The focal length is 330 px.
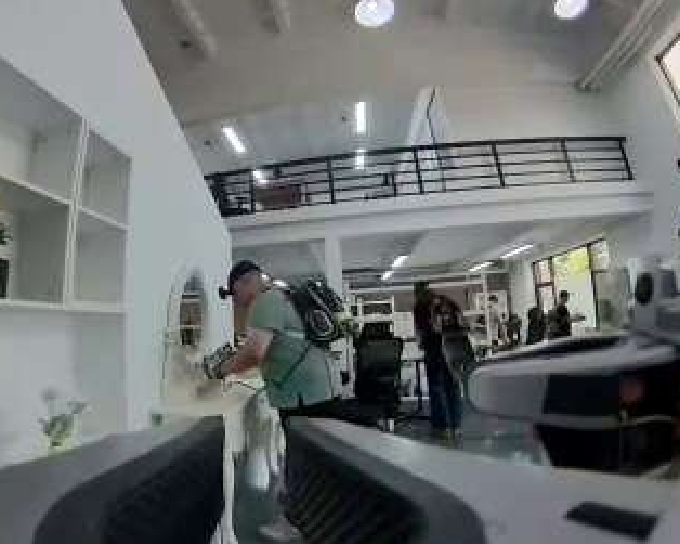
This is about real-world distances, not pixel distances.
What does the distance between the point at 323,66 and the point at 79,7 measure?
15.851ft

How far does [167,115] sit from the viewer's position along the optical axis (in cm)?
188.5

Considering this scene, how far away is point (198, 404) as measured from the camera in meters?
1.625

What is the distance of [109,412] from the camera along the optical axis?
0.965 meters

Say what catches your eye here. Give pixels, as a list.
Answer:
- green shirt [278, 350]

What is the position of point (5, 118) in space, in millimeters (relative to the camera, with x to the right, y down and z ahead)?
(-1058, -515, 642)

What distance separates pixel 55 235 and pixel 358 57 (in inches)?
228.66

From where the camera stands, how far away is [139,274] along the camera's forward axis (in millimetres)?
1482

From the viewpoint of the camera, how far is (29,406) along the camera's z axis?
2.400ft

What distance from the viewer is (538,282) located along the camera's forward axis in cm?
689.3

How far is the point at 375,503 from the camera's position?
2.66 inches

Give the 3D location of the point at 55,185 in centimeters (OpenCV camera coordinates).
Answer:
(-89.1, -28.0, 76.4)

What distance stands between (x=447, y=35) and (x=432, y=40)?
32.2 centimetres

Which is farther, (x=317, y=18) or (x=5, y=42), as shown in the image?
(x=317, y=18)

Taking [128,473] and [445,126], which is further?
[445,126]

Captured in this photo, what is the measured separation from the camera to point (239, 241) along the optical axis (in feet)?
15.676

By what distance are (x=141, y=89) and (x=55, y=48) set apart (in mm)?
734

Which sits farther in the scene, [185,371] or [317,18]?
[317,18]
